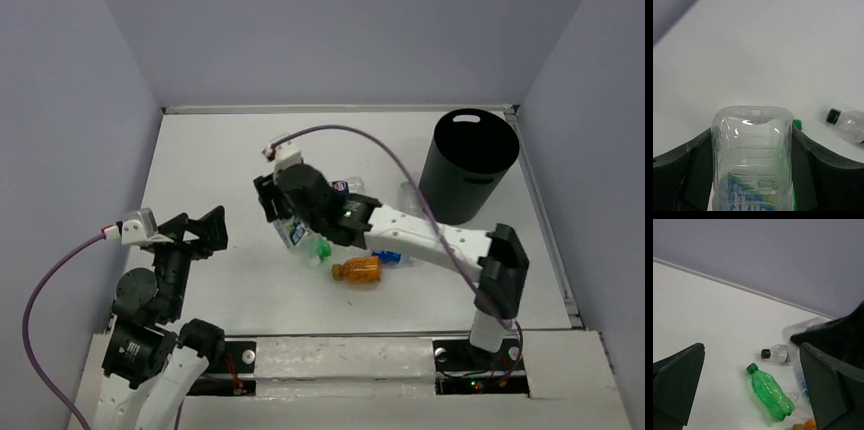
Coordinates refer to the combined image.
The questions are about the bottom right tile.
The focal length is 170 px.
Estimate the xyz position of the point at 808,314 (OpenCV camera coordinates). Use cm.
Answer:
(25.1, -4.7, 86.5)

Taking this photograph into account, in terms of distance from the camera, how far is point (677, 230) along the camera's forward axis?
59.9 centimetres

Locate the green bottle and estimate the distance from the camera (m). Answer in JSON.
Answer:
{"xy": [771, 397], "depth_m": 0.424}

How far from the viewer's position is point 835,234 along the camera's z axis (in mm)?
646

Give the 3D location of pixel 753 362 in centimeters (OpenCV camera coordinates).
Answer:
(-1.4, 11.5, 52.6)

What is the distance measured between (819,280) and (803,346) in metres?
0.736

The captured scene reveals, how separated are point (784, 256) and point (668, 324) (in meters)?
0.503

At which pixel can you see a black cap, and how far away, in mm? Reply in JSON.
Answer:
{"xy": [765, 353], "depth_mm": 522}

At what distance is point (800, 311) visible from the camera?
854 mm

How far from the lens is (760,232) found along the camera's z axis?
623 millimetres

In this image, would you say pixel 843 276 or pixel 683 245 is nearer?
pixel 683 245

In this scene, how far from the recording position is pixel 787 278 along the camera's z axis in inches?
30.58

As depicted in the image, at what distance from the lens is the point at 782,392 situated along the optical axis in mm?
439

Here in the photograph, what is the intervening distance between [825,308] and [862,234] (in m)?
0.383

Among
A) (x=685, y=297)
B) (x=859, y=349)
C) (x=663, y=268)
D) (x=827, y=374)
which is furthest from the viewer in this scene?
(x=663, y=268)

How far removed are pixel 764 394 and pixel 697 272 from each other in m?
0.558

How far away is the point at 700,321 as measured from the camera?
53.8 cm

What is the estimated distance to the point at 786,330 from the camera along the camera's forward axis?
70.1 cm

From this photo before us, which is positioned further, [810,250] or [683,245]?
[810,250]
